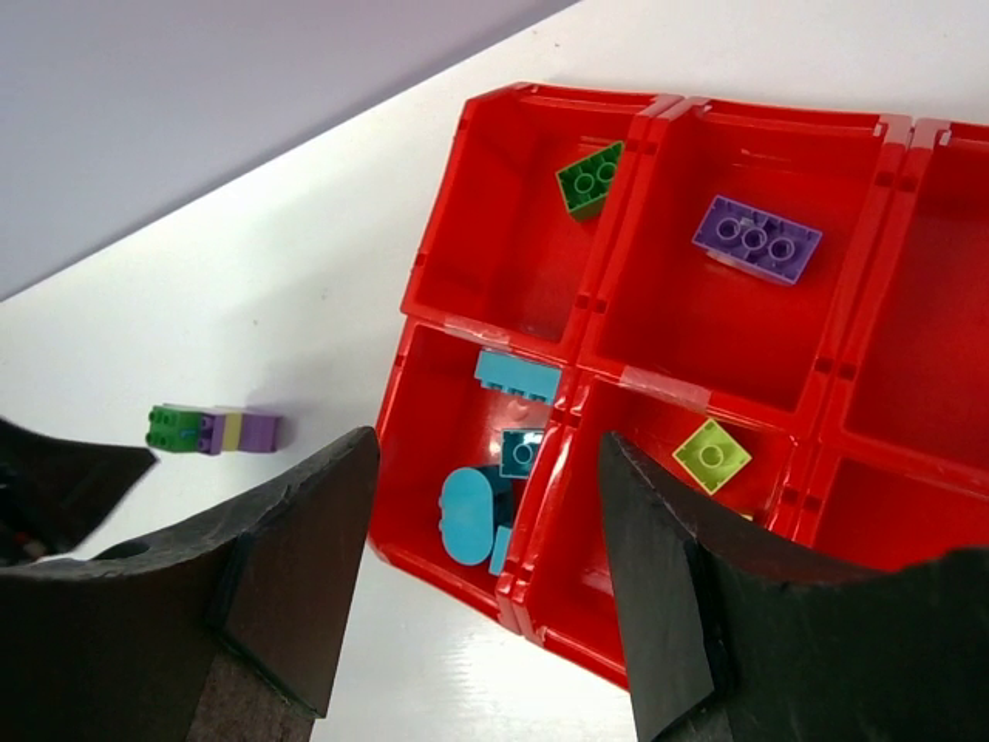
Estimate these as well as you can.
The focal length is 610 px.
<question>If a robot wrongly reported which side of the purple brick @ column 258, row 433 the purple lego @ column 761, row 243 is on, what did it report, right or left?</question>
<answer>left</answer>
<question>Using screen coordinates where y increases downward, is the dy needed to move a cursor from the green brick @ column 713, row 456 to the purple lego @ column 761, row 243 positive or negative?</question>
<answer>negative</answer>
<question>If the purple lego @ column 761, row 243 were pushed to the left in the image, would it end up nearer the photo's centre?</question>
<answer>yes</answer>
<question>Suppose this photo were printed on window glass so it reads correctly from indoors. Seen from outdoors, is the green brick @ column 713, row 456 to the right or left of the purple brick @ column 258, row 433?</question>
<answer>left</answer>
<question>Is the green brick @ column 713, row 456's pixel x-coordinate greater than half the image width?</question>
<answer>yes</answer>
